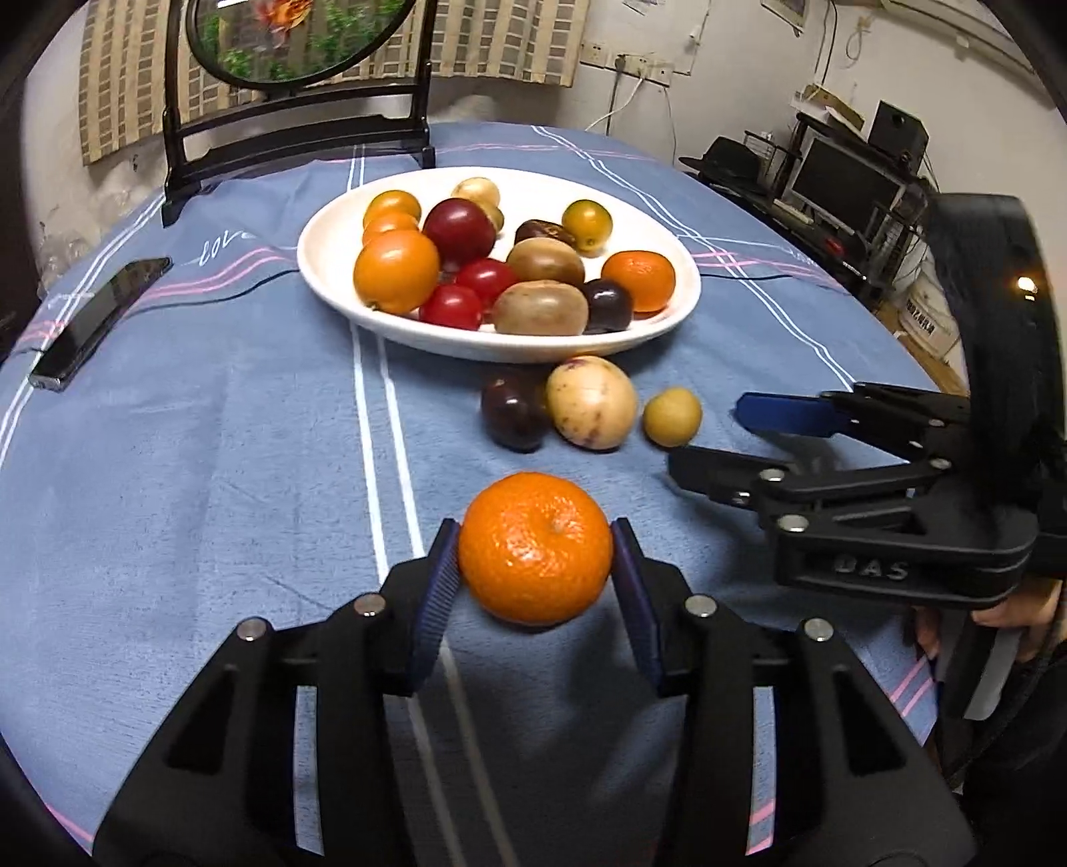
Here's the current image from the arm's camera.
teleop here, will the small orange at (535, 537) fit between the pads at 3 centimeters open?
No
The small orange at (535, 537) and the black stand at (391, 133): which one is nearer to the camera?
The small orange.
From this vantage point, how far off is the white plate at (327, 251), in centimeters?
The white plate at (327, 251) sits about 21.4 centimeters away.
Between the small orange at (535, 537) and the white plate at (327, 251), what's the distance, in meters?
Around 0.217 meters.
